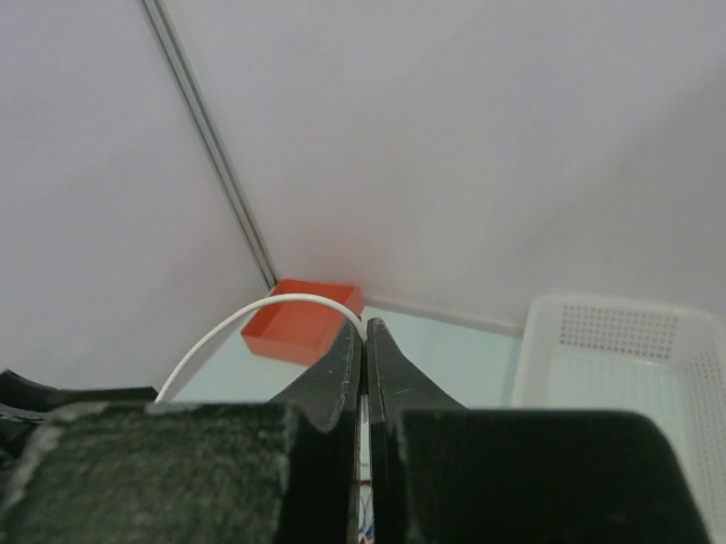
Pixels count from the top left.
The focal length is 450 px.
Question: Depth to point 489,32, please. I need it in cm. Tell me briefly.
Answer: In camera coordinates, point 489,32 has a depth of 55.1 cm.

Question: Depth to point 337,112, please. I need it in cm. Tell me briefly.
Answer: In camera coordinates, point 337,112 has a depth of 72.8 cm.

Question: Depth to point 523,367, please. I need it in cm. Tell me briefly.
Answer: In camera coordinates, point 523,367 has a depth of 64.6 cm.

